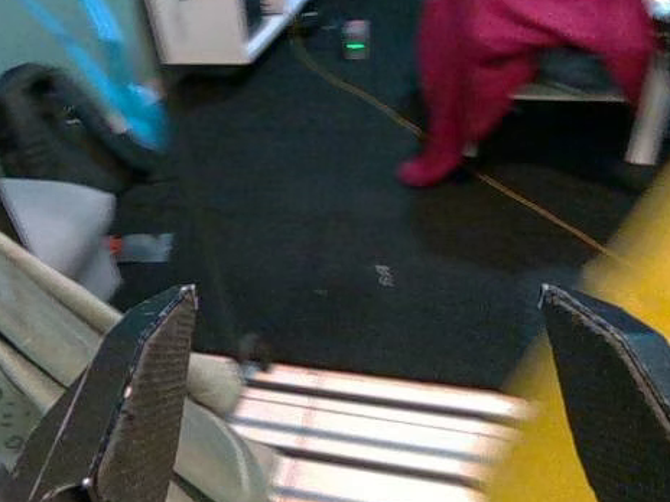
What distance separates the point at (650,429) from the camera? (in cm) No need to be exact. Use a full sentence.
The estimated depth of the point at (650,429) from the camera is 8 centimetres.
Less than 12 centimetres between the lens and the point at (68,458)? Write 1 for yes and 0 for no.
1
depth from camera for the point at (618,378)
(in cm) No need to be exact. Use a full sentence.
The point at (618,378) sits 9 centimetres from the camera.
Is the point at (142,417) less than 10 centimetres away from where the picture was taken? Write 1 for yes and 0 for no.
1
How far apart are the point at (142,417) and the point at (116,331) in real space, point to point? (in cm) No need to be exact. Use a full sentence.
Measured in 3D, the distance from the point at (142,417) to the point at (116,331) is 2 centimetres.
